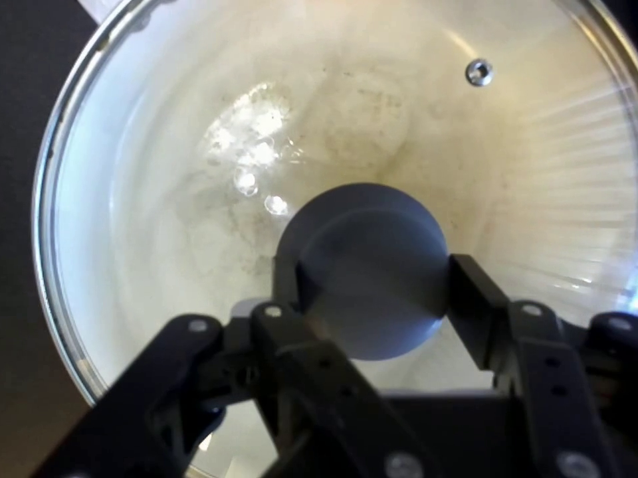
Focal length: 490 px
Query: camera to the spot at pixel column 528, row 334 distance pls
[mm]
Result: Roughly 117 millimetres.
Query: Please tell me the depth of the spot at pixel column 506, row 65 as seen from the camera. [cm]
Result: It's roughly 22 centimetres from the lens.
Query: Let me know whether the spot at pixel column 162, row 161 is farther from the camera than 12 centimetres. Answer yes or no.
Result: Yes.
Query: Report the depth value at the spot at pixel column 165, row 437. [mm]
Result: 88 millimetres or so.
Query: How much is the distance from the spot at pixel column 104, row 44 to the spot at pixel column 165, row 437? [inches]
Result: I get 7 inches.
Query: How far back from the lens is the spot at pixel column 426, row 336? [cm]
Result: Depth: 17 centimetres.
